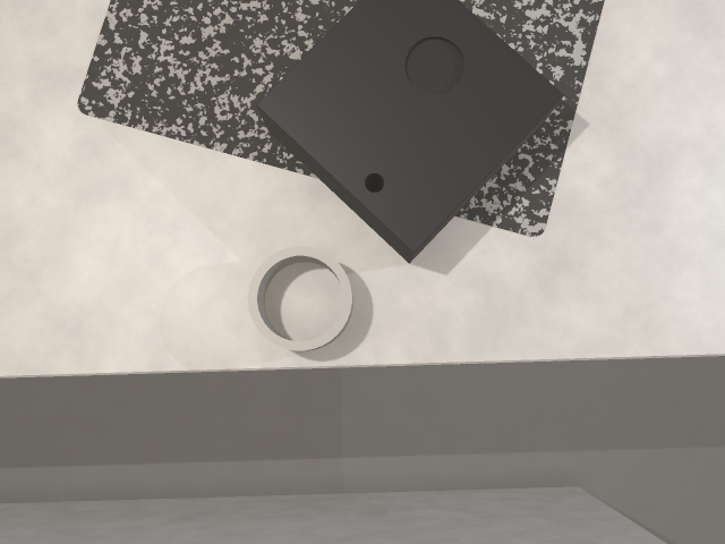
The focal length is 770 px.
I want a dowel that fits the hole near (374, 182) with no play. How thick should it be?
0.017 m
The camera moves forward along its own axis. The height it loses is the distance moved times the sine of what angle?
84 degrees
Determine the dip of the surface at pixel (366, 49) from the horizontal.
0 degrees
